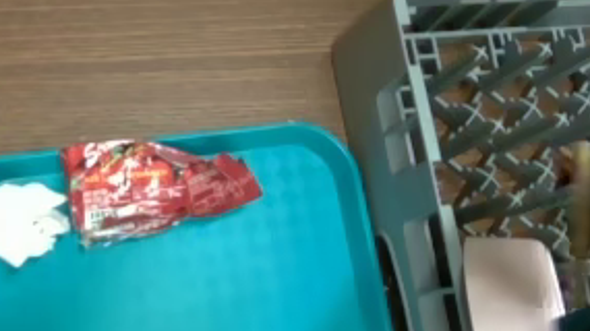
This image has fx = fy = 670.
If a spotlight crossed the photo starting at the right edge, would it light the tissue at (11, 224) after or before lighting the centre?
After.
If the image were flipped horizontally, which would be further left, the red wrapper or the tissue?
The red wrapper.
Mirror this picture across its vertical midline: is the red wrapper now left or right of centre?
Right.
